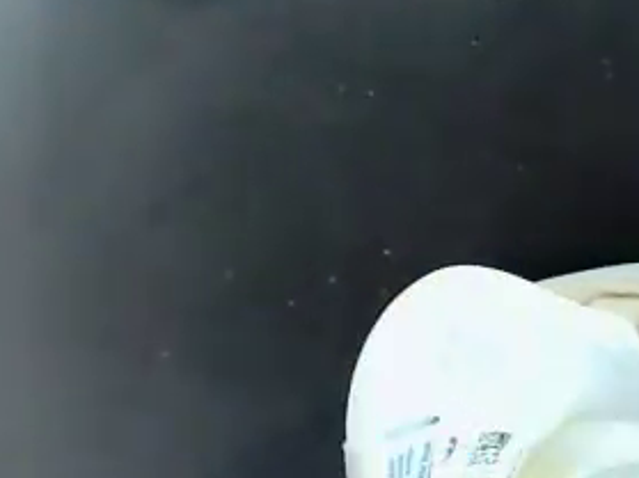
Which of these two is further from the camera: pixel 582,42, pixel 138,271? pixel 138,271
Find the real distance, not the image one, between pixel 601,126 and pixel 624,193. Measure in cm. Just the number. 3.1
Estimate depth: pixel 328,421. Measure in cm. Just the number. 21.4
What's the distance from my viewpoint to pixel 470,104, in cm? Just the number. 20.1
